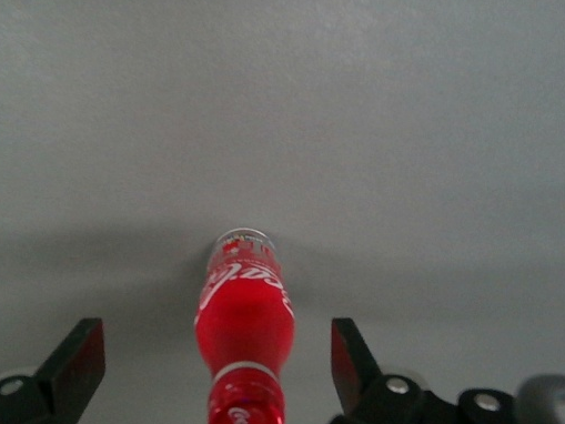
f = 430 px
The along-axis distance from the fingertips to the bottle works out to 3.7 cm.
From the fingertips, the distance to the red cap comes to 2.5 cm.
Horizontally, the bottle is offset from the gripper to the right.
